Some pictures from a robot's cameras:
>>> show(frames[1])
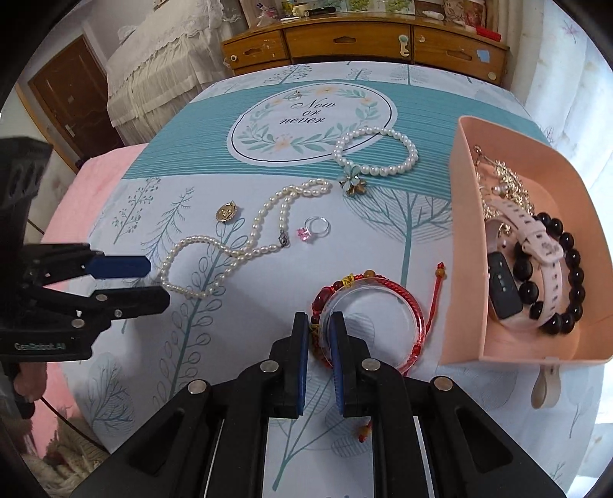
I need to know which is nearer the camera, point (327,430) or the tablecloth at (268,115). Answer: point (327,430)
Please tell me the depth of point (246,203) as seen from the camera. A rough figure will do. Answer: 185 millimeters
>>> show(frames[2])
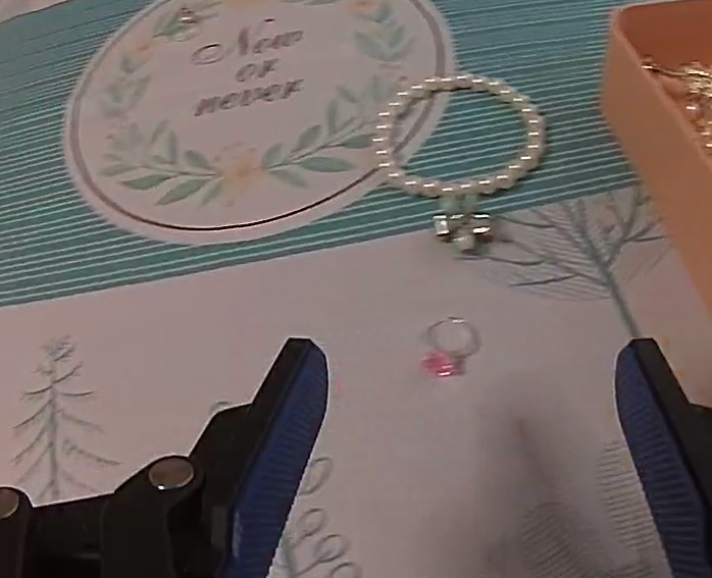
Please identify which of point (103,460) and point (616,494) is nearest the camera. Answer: point (616,494)
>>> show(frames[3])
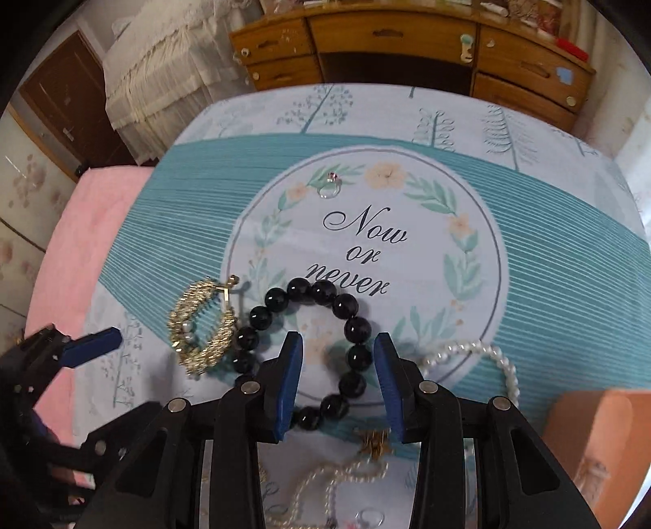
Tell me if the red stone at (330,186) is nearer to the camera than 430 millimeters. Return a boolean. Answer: true
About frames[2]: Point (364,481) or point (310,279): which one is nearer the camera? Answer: point (364,481)
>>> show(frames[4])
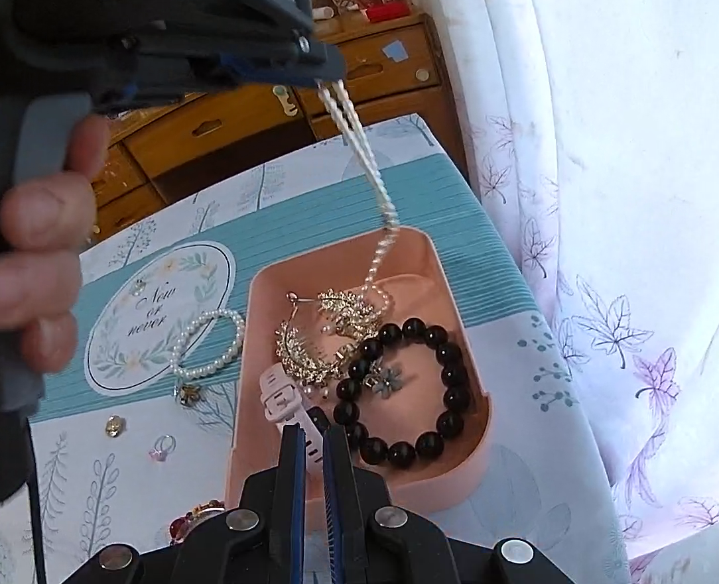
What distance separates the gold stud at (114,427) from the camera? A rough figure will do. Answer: 290 millimeters
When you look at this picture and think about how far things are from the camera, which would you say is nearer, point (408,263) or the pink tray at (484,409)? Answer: the pink tray at (484,409)
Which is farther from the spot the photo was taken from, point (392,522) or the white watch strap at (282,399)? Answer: the white watch strap at (282,399)
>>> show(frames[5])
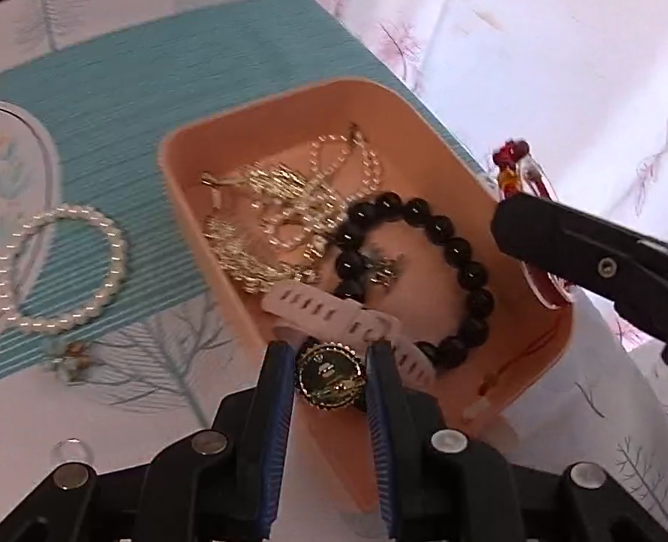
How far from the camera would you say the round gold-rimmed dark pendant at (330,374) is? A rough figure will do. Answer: 123 millimeters
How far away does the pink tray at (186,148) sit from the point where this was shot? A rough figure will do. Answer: 204 millimeters
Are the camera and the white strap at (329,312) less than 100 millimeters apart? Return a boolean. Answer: false
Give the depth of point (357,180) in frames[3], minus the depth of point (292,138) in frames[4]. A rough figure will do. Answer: -797 millimeters
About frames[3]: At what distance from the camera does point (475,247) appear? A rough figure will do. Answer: 150 millimeters
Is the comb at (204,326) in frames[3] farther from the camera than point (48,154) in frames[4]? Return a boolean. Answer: true
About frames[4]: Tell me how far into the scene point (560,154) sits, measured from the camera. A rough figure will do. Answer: 310 millimeters
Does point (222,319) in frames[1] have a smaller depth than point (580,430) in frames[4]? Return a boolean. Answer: true
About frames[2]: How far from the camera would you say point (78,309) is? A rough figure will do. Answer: 241 millimeters
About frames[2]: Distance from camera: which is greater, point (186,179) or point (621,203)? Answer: point (186,179)
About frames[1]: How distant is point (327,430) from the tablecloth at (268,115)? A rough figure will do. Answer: 325 millimeters
